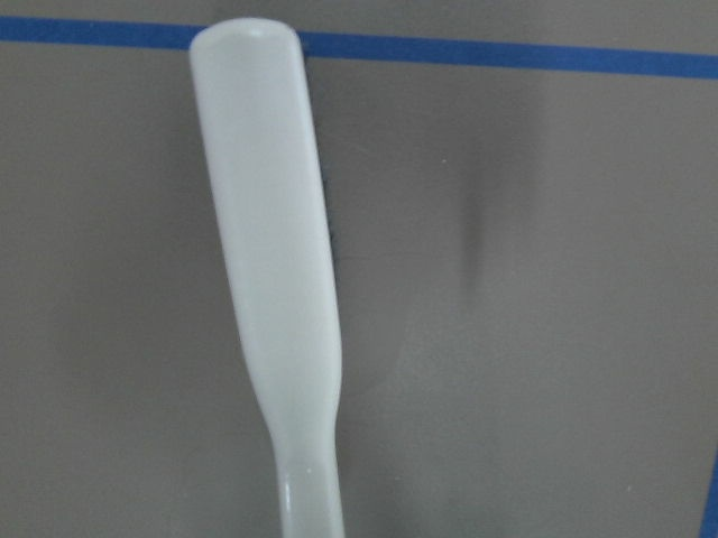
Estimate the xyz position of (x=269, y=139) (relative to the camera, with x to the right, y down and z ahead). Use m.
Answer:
(-0.035, -0.049, 0.199)

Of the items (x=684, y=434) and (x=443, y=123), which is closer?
(x=443, y=123)

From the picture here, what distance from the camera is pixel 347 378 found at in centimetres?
24.8

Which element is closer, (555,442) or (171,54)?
(171,54)

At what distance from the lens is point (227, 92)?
0.20 metres

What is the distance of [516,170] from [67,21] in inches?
7.84

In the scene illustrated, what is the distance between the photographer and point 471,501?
0.865 ft

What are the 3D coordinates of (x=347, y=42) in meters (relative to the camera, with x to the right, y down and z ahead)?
(-0.005, -0.093, 0.215)

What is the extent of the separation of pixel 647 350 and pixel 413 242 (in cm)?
12.5

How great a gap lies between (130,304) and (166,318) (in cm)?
1.7

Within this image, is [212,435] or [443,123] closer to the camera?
[443,123]

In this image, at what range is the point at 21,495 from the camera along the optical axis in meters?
0.26

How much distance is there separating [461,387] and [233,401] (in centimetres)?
11.0

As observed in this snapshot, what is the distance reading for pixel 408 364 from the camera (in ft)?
0.81

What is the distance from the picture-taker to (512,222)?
233 millimetres

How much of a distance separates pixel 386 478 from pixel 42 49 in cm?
24.9

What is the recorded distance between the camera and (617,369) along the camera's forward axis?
9.84 inches

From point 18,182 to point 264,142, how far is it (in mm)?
117

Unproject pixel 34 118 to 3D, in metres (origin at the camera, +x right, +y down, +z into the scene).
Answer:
(-0.139, -0.064, 0.221)

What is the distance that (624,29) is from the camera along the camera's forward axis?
217 mm

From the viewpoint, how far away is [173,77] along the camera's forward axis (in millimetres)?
219
